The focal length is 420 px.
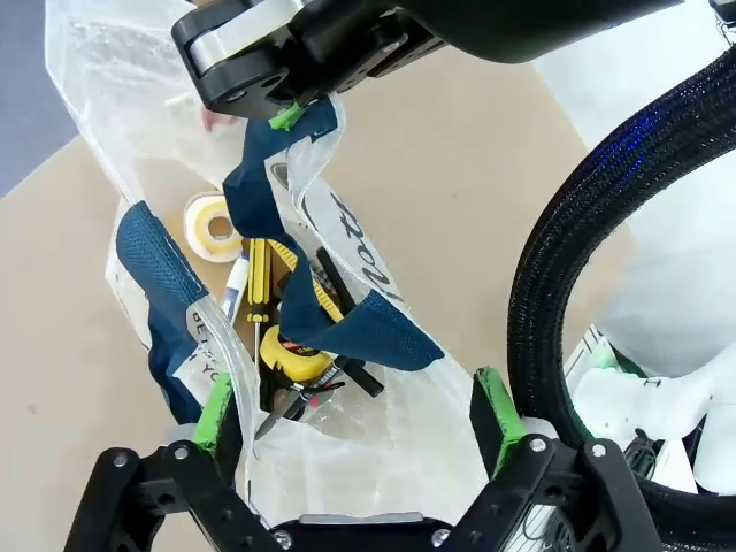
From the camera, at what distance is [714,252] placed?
91.1cm

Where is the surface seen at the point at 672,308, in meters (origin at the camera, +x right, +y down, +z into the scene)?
(1.069, 0.097, 1.187)

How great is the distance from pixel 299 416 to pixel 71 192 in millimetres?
328

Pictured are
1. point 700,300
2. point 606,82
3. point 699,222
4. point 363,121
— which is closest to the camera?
point 363,121

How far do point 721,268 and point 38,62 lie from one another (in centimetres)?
238.7

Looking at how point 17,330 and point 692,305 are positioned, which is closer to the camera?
point 17,330

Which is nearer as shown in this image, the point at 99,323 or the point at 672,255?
the point at 99,323

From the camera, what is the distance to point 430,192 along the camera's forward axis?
487 millimetres

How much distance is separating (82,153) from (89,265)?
0.390 ft

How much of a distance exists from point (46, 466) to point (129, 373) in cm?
14.6

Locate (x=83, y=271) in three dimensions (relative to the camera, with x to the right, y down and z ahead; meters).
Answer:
(-0.276, -0.009, 0.339)

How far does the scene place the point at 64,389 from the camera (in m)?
0.32

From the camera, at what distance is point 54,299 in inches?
12.78

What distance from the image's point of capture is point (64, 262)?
0.33 metres

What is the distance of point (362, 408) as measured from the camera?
0.42 meters

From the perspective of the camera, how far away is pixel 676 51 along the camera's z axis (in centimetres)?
53.5

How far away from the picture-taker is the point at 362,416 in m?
0.42

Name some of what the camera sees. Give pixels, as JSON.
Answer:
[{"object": "shopping bag", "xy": [116, 93]}]
